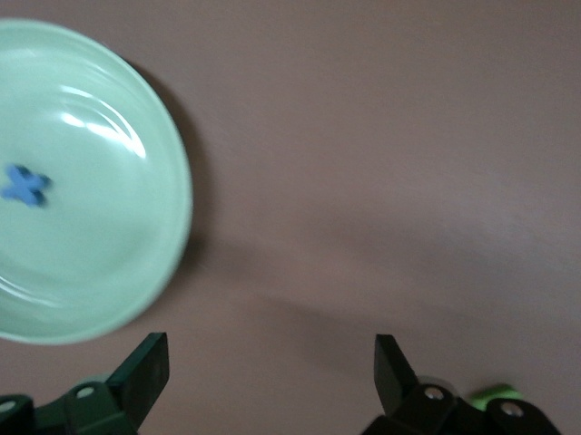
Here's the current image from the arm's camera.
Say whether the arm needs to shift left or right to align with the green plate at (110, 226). left
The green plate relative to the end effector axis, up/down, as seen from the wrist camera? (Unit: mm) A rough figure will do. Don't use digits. fifty-two millimetres up
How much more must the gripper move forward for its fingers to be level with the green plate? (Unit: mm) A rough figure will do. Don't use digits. seventy-eight millimetres
